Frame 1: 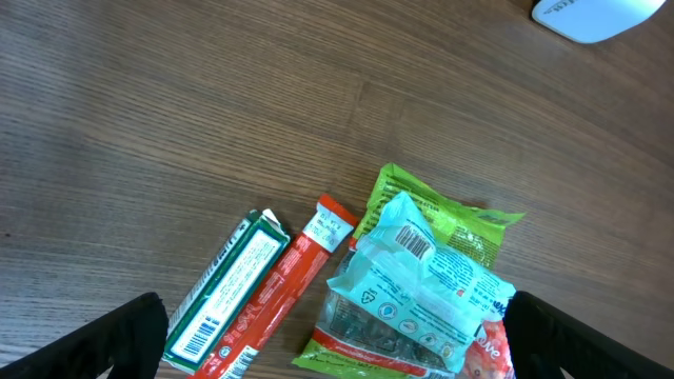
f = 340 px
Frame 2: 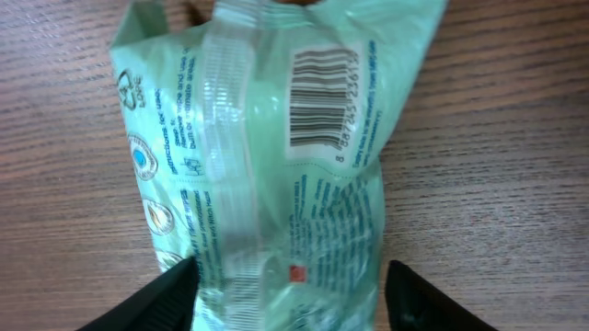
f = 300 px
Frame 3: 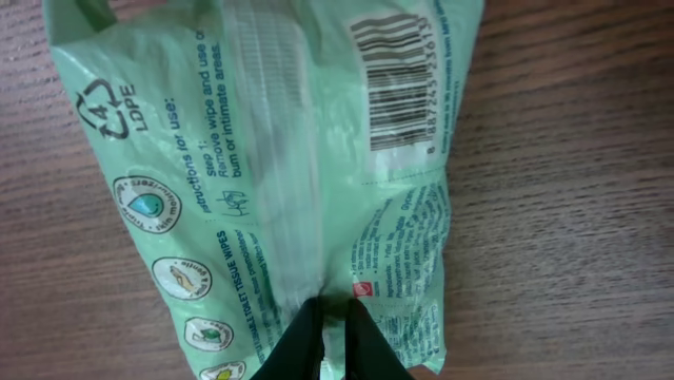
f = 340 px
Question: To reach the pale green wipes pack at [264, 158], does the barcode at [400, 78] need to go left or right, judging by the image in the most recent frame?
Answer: Left.

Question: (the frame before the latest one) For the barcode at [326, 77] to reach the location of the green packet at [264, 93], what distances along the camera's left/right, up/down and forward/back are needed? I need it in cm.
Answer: Left by 1.4 cm, down by 0.4 cm, back by 0.0 cm.

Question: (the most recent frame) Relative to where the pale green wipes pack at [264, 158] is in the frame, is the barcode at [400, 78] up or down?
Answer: Up.

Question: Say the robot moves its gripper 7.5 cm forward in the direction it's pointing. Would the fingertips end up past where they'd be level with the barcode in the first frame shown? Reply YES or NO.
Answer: NO.

